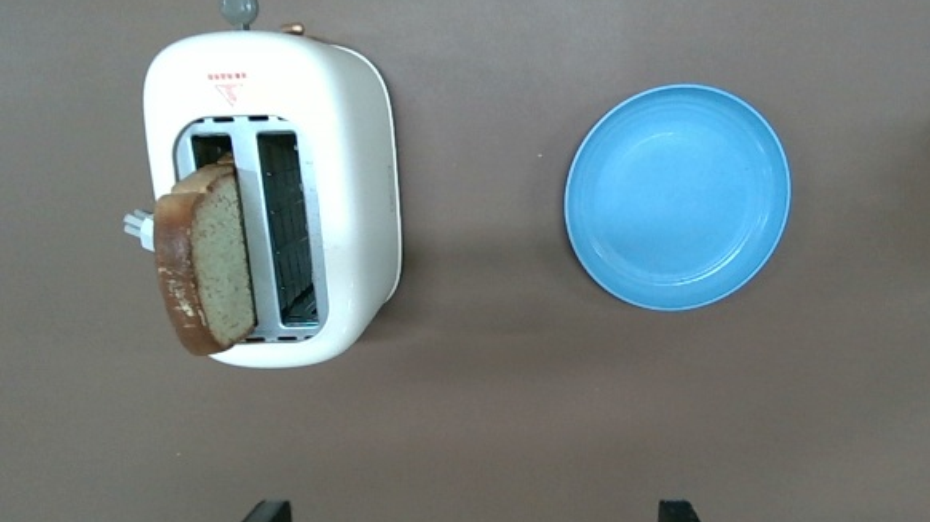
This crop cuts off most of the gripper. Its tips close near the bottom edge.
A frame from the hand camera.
Operator: How far sideways must you move the gripper to be aligned with the browned bread slice at (x=203, y=273)?
Robot: 0.167 metres left
Operator: Next target the blue plate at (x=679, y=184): what gripper-frame move gets the fingertips there?
Robot: 0.156 metres right, 0.113 metres up, 0.403 metres forward
Operator: how far in front of the tool tip is the browned bread slice at (x=203, y=273), along the approach
Robot: About 0.189 metres
Operator: Could you tell me how far to the left or right the toaster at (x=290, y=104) is from the fingers?
Robot: 0.130 metres left
Operator: Would the toaster remain out ahead of the end effector after it moves 0.16 metres forward? Return a boolean.
Robot: True
